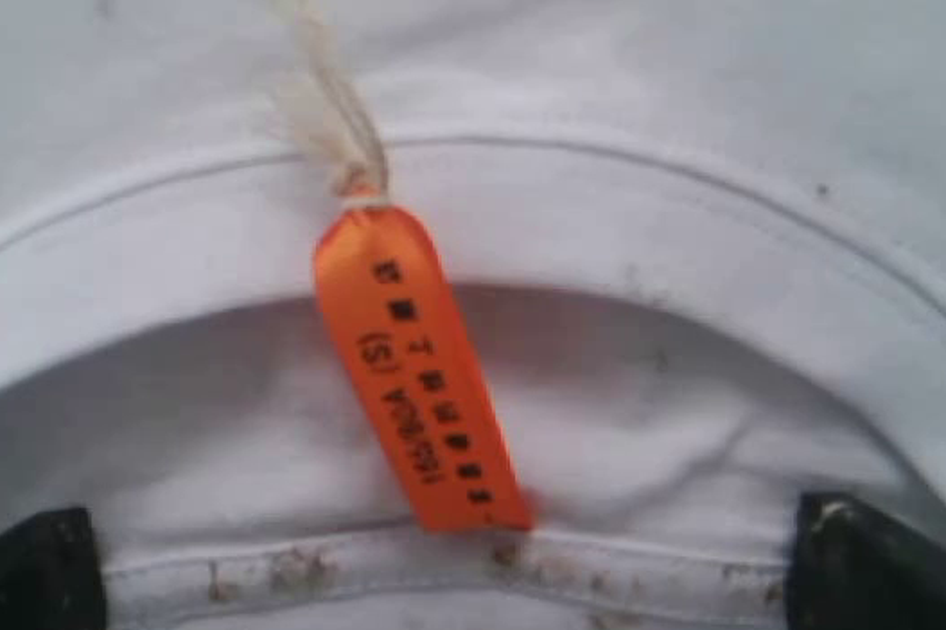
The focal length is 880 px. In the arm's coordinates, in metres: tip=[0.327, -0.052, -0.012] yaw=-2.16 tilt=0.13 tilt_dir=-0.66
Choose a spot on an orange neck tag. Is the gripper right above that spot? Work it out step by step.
Orange neck tag: pixel (417, 372)
Going straight down, the gripper lands at: (446, 552)
Gap right in the picture ≈ -0.003 m
Gap up in the picture ≈ 0.030 m
Picture right, in the arm's axes = (cos(yaw), sin(yaw)) = (cos(-2.16), sin(-2.16)) = (-0.556, -0.831)
Picture up, in the arm's axes = (-sin(yaw), cos(yaw)) = (0.831, -0.556)
Move = gap right × picture right + gap up × picture up = -0.003 × (-0.556, -0.831) + 0.030 × (0.831, -0.556) = (0.027, -0.014) m
Target = tip + move = (0.327, -0.052) + (0.027, -0.014) = (0.354, -0.066) m
Distance to move = √(0.027² + (-0.014)²) = 0.030 m
Lined up (within 0.02 m)? 0.030 ≥ 0.02, so no
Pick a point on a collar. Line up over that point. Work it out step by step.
Collar: pixel (456, 605)
Going straight down, the gripper lands at: (446, 552)
Gap right in the picture ≈ 0.002 m
Gap up in the picture ≈ -0.010 m
Picture right, in the arm's axes = (cos(yaw), sin(yaw)) = (cos(-2.16), sin(-2.16)) = (-0.556, -0.831)
Picture up, in the arm's axes = (-sin(yaw), cos(yaw)) = (0.831, -0.556)
Move = gap right × picture right + gap up × picture up = 0.002 × (-0.556, -0.831) + (-0.010) × (0.831, -0.556) = (-0.009, 0.004) m
Target = tip + move = (0.327, -0.052) + (-0.009, 0.004) = (0.318, -0.048) m
Distance to move = √((-0.009)² + 0.004²) = 0.010 m
Already lined up (within 0.02 m)? 0.010 < 0.02, so yes
